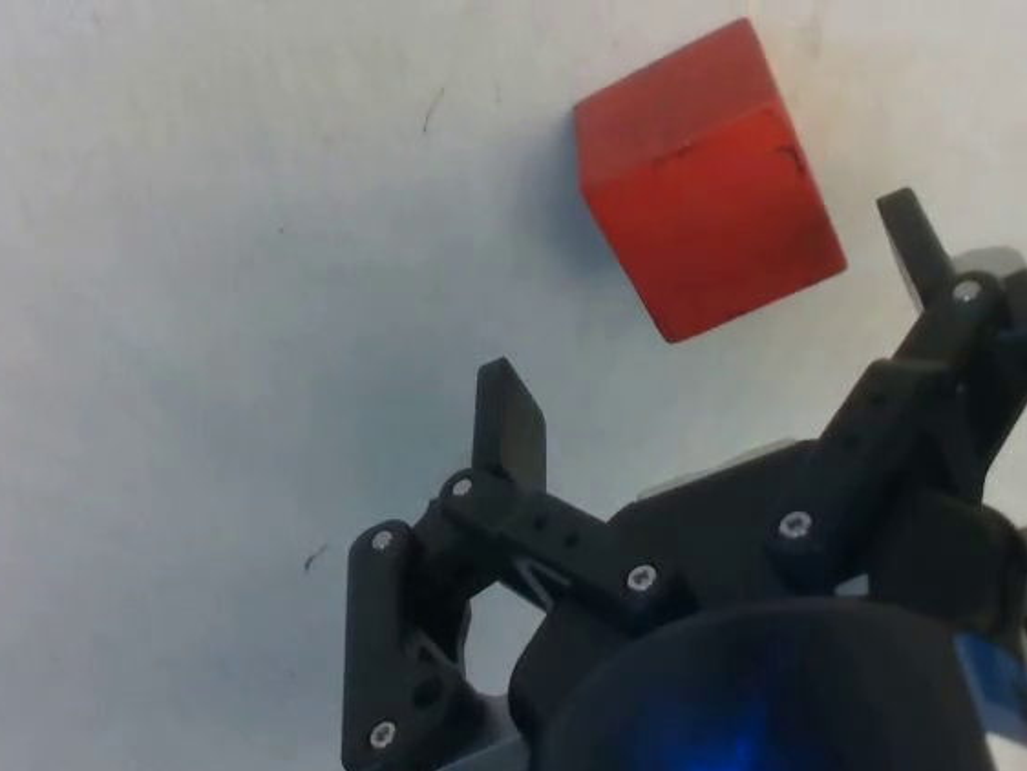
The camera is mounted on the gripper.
**Question:** Length of the cube, in centimetres? Round it.
**Answer:** 7

